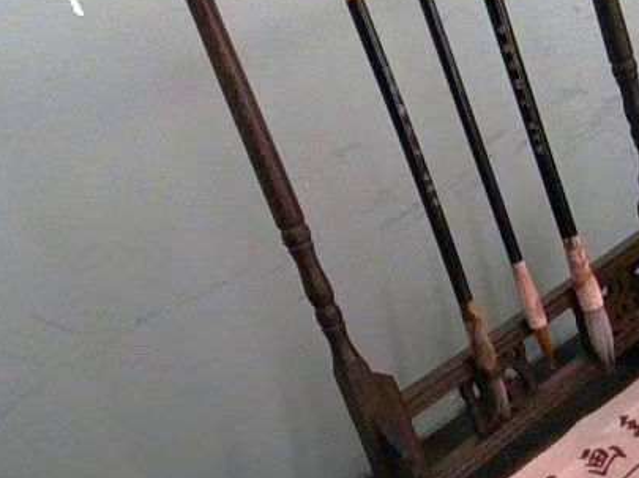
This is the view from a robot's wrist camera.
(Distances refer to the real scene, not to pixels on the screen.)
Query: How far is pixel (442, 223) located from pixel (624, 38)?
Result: approximately 5.5 inches
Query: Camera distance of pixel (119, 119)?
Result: approximately 13.8 inches
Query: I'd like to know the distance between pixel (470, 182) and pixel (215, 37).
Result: approximately 10.8 inches
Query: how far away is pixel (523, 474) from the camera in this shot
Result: approximately 12.7 inches
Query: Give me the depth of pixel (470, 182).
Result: approximately 18.0 inches
